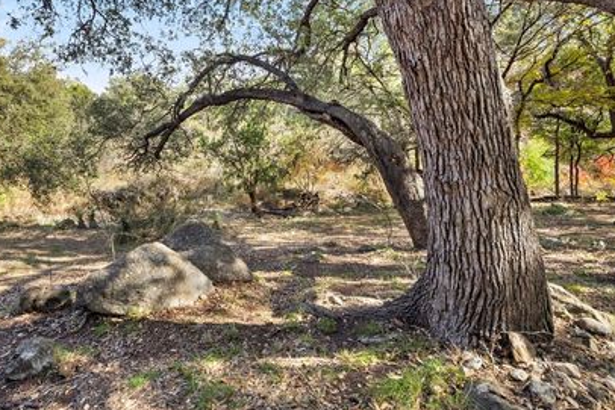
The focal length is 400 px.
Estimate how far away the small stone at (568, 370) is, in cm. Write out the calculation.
Opposite edges: (552, 362), (581, 376)
Real span ~ 15.6 cm
Span in the image = sqrt((581 - 552)**2 + (376 - 362)**2) = 32 px
Distance = focal length * real span / span in the image = 400 * 15.6 / 32 = 195.0 cm
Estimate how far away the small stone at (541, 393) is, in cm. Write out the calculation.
Opposite edges: (528, 382), (556, 400)
Real span ~ 15.1 cm
Span in the image = sqrt((556 - 528)**2 + (400 - 382)**2) = 33 px
Distance = focal length * real span / span in the image = 400 * 15.1 / 33 = 183.0 cm
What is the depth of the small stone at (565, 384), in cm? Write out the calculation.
Opposite edges: (553, 370), (579, 393)
Real span ~ 16.2 cm
Span in the image = sqrt((579 - 553)**2 + (393 - 370)**2) = 35 px
Distance = focal length * real span / span in the image = 400 * 16.2 / 35 = 185.1 cm
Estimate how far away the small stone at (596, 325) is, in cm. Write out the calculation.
Opposite edges: (576, 319), (612, 334)
Real span ~ 22.7 cm
Span in the image = sqrt((612 - 576)**2 + (334 - 319)**2) = 39 px
Distance = focal length * real span / span in the image = 400 * 22.7 / 39 = 232.8 cm
